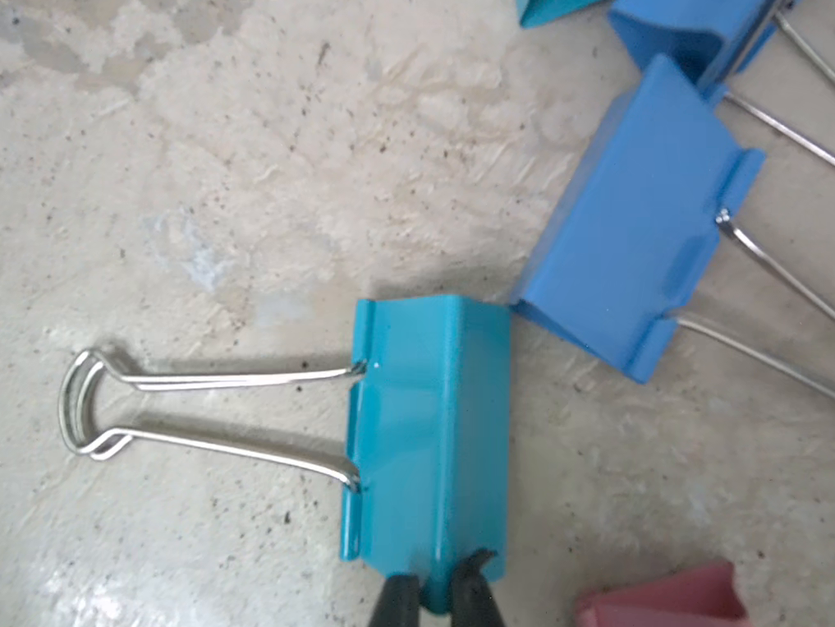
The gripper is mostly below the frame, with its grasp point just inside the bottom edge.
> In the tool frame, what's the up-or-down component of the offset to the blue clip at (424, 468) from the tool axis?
0.014 meters up.
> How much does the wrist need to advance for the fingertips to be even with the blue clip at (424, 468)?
0.017 meters.
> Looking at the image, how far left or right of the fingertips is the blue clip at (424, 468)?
0.003 meters left.
